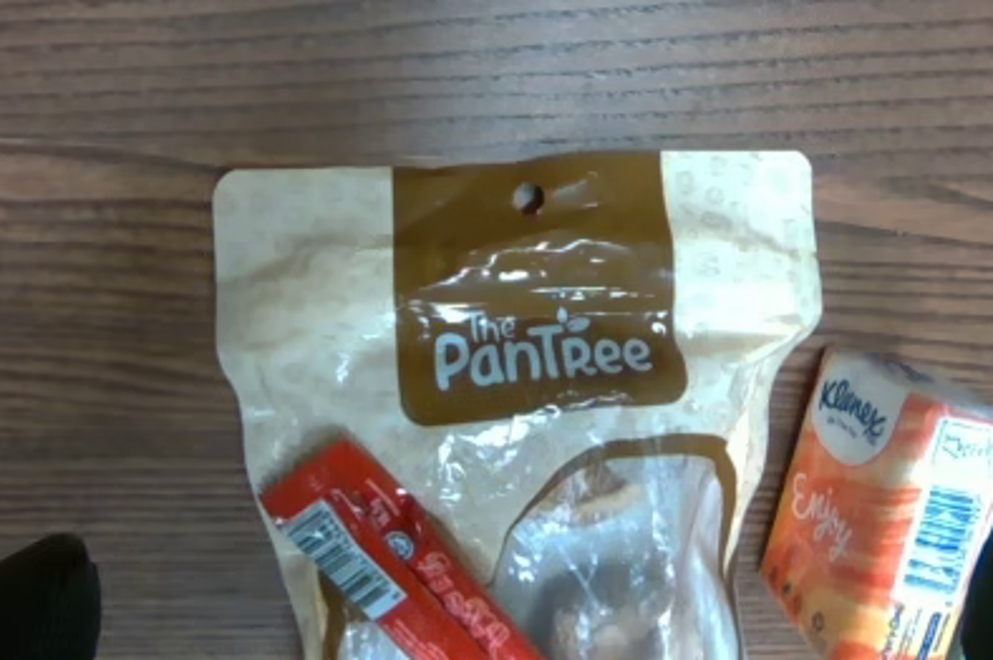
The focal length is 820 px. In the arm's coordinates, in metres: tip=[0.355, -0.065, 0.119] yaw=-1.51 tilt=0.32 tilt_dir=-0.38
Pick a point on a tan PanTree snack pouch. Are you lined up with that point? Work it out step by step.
Tan PanTree snack pouch: pixel (525, 321)
Where the gripper would land: (457, 362)
Gap right in the image: about 0.018 m
Gap up in the image: about 0.009 m
Image right, in the arm's axes = (cos(yaw), sin(yaw)) = (cos(-1.51), sin(-1.51)) = (0.061, -0.998)
Image up, in the arm's axes = (-sin(yaw), cos(yaw)) = (0.998, 0.061)
Move = gap right * image right + gap up * image up = 0.018 * (0.061, -0.998) + 0.009 * (0.998, 0.061) = (0.010, -0.017) m
Goal = tip + move = (0.355, -0.065) + (0.010, -0.017) = (0.365, -0.082) m
Length of the move = sqrt(0.010^2 + (-0.017)^2) = 0.01972 m
Lined up (within 0.02 m)? 0.01972 < 0.02, so yes
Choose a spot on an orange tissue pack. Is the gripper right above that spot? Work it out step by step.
Orange tissue pack: pixel (906, 447)
Where the gripper would land: (457, 362)
Gap right in the image: about 0.103 m
Gap up in the image: about -0.017 m
Image right, in the arm's axes = (cos(yaw), sin(yaw)) = (cos(-1.51), sin(-1.51)) = (0.061, -0.998)
Image up, in the arm's axes = (-sin(yaw), cos(yaw)) = (0.998, 0.061)
Move = gap right * image right + gap up * image up = 0.103 * (0.061, -0.998) + (-0.017) * (0.998, 0.061) = (-0.011, -0.104) m
Goal = tip + move = (0.355, -0.065) + (-0.011, -0.104) = (0.344, -0.169) m
Length of the move = sqrt((-0.011)^2 + (-0.104)^2) = 0.105 m
Lined up (within 0.02 m)? 0.105 >= 0.02, so no
